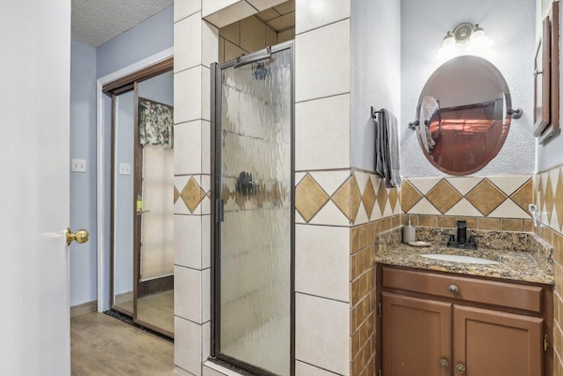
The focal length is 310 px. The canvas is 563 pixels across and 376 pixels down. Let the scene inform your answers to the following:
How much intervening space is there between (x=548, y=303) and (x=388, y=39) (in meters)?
1.59

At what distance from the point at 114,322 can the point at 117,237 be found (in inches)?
30.3

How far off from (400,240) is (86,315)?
2.86m

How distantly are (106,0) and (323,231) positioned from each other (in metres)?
2.42

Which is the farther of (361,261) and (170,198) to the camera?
(170,198)

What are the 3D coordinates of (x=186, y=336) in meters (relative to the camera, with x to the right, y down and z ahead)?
(-0.58, 0.91, 1.89)

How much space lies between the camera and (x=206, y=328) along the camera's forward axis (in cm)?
183

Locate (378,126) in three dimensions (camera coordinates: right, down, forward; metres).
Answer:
(0.51, -0.33, 1.62)

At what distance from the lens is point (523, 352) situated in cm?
130

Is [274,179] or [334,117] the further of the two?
[274,179]

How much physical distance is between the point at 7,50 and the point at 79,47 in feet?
8.75

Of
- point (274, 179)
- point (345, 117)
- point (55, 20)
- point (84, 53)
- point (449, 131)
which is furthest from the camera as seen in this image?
point (84, 53)

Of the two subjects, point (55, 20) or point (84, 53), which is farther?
point (84, 53)

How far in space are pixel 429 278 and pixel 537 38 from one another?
56.5 inches

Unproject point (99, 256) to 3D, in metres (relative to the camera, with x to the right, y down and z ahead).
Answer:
(-1.74, 0.65, 2.97)

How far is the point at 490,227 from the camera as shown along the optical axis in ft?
6.04

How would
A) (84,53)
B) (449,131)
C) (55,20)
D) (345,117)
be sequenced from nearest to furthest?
(55,20) < (345,117) < (449,131) < (84,53)

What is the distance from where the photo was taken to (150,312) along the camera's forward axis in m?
2.80

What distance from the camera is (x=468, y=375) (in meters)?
1.41

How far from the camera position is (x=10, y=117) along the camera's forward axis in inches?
32.0

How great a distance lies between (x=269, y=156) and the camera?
66.6 inches

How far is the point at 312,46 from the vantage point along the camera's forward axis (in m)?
1.44

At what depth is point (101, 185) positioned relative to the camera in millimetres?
2974
